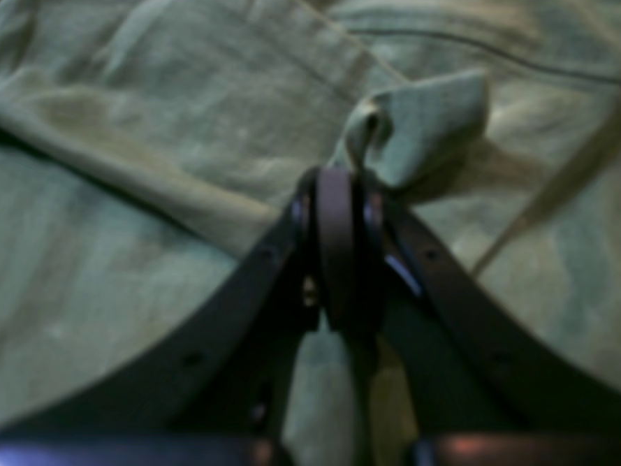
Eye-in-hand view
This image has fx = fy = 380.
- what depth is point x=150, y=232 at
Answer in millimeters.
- I'd say 144 millimeters.
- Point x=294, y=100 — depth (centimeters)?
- It's 13.8 centimeters away.
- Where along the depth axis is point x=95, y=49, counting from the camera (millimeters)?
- It's roughly 148 millimeters from the lens.
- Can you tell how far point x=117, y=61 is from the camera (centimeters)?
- Roughly 14.7 centimeters.
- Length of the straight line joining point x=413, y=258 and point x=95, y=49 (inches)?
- Approximately 5.6 inches.
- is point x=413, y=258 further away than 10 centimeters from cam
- Nope.
